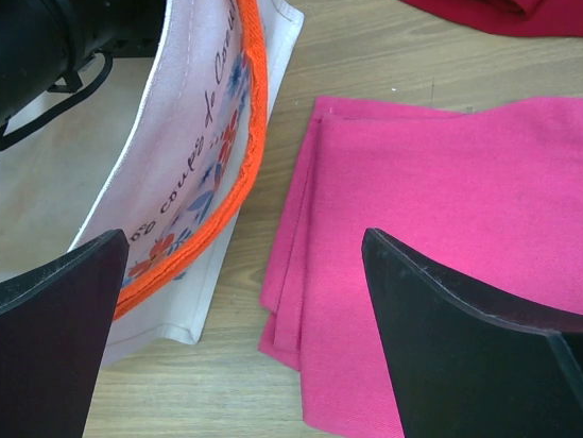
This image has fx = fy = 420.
If the pink cloth at pixel [487, 192] were pushed a little toward the left edge of the frame, would it get farther from the centre?
no
Which of the image's two halves, left or right, should you print if you want the part of the pink cloth at pixel [487, 192] in the print?
right
